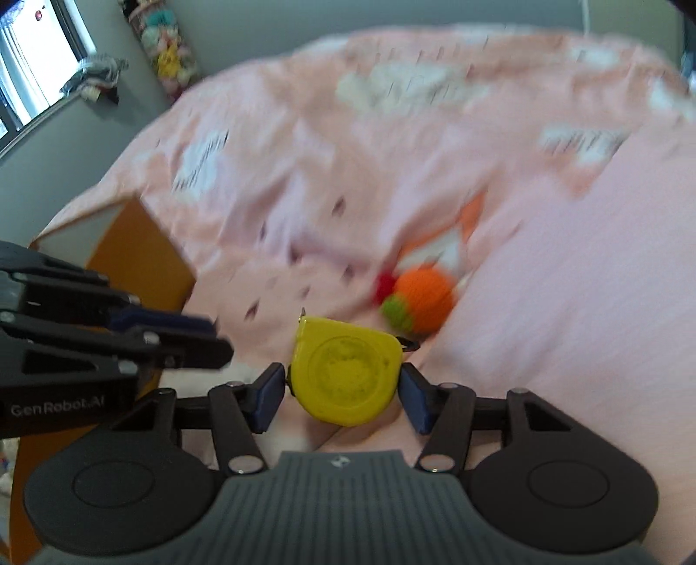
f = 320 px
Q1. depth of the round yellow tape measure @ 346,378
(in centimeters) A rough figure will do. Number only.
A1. 13

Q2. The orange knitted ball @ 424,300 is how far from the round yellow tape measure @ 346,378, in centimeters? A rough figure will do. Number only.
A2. 8

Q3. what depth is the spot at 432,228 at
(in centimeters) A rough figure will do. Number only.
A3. 24

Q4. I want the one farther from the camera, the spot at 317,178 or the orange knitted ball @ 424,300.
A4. spot at 317,178

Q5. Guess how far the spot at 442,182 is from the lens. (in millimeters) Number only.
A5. 251

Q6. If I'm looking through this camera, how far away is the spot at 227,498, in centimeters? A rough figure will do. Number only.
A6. 4

